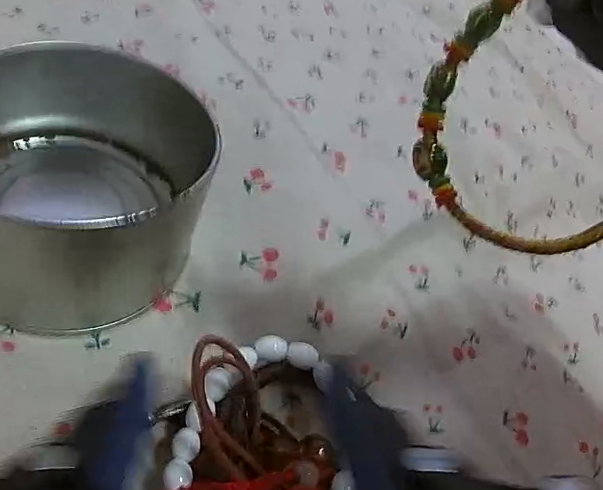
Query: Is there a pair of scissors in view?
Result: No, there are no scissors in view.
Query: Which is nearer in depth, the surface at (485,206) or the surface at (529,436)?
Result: I'd say the surface at (529,436).
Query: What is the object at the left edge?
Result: A round silver metal tin
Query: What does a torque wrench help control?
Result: How tightly a fastener is turned
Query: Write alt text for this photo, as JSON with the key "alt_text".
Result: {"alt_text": "A gripper over white beads and brown cord, near a silver tin and a green and orange beaded loop on a cherry-print cloth."}
